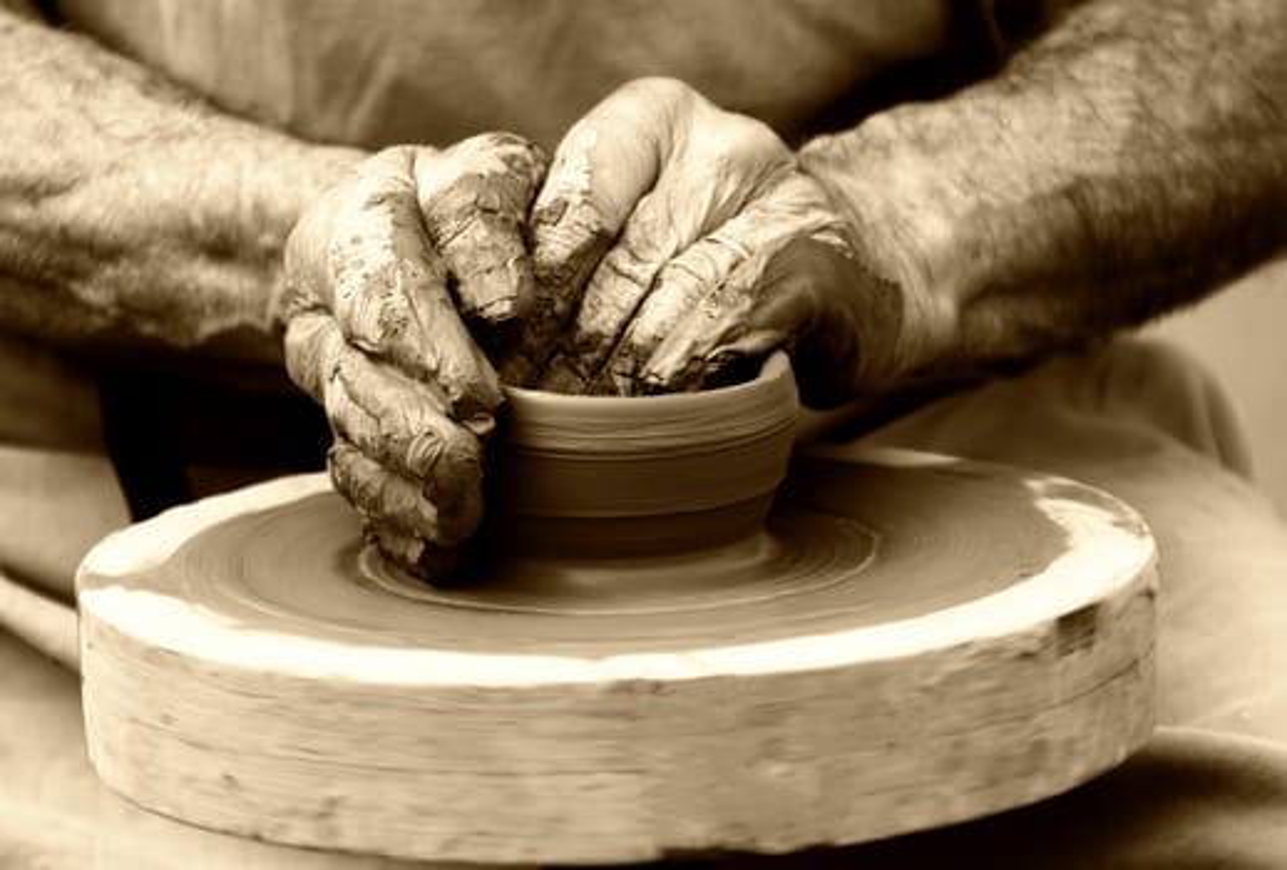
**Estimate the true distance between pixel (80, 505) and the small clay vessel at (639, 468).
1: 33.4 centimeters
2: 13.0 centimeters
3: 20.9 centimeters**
1

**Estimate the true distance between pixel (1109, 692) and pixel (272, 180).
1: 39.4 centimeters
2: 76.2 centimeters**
1

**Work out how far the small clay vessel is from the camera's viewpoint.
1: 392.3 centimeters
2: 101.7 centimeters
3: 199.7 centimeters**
2

